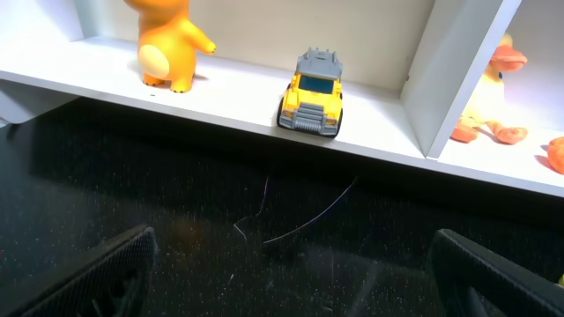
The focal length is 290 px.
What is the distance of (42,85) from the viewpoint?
0.340 metres

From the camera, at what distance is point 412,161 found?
0.961 feet

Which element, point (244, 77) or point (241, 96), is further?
point (244, 77)

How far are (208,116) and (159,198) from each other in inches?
4.33

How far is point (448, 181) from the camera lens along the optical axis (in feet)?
1.385

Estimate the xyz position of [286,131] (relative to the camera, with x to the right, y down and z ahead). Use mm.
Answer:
(12, -29, 299)

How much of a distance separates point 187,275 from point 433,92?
0.307m

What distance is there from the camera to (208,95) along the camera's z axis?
349mm

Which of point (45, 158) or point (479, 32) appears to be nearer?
point (479, 32)

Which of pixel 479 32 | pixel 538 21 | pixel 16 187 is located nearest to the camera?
pixel 479 32

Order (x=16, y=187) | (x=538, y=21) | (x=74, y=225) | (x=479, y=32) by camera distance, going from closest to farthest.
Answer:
(x=479, y=32) < (x=74, y=225) < (x=16, y=187) < (x=538, y=21)

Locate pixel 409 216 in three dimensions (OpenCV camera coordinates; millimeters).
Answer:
(164, 70, 350)

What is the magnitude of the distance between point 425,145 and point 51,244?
376mm

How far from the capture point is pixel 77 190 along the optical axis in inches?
12.67

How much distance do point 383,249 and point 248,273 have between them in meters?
0.146

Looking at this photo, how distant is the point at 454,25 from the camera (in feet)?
0.925

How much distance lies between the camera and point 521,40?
1.141 feet

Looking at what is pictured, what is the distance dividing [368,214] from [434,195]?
117 mm

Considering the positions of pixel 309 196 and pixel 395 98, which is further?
pixel 395 98

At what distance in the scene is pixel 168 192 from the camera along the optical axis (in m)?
0.336

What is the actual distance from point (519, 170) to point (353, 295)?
0.715 feet

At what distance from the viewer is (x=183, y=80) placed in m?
0.340

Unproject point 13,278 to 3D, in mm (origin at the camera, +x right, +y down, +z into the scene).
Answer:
(-214, 98, 231)
